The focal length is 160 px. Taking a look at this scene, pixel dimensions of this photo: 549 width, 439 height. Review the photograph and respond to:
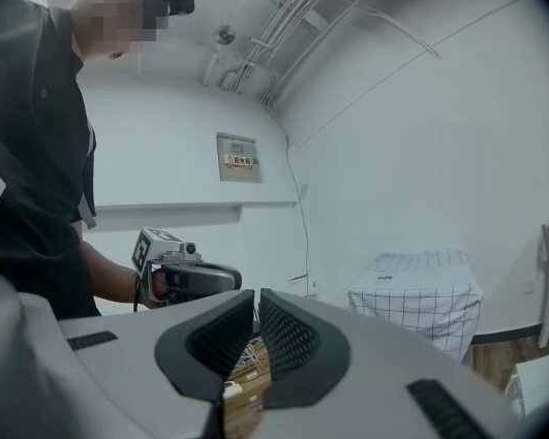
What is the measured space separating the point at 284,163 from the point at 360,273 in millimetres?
1381

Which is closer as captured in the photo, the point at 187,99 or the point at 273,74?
the point at 187,99

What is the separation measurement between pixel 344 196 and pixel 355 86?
1.073 metres

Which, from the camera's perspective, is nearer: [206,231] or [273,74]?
[206,231]

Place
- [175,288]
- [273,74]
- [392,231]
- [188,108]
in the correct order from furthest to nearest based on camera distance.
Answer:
[273,74] > [188,108] > [392,231] > [175,288]

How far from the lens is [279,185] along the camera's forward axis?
5.361 ft

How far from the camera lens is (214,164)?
127.2cm

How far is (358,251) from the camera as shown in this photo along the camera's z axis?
127.4 cm

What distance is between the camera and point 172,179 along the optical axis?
103.7cm

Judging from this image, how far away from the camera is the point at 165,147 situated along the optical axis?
1.052m

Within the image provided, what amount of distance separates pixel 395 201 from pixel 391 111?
2.391 feet

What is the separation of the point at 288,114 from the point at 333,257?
1816 millimetres

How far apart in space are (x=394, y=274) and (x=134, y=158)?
1942 millimetres

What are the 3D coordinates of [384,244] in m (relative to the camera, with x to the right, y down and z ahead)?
(0.864, 0.197, 1.104)

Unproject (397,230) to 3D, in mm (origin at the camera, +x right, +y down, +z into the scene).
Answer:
(928, 89, 1027)

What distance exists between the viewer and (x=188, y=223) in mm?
1174

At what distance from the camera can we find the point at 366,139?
3.784ft

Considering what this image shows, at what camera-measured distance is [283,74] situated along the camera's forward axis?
1.613 meters

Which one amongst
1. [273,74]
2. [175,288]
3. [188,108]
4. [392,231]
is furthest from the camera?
[273,74]

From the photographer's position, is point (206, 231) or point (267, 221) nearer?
point (206, 231)

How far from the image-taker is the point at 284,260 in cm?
149.2

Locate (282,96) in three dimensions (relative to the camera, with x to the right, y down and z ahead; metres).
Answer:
(0.138, -1.659, 1.785)

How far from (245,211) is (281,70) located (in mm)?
1899
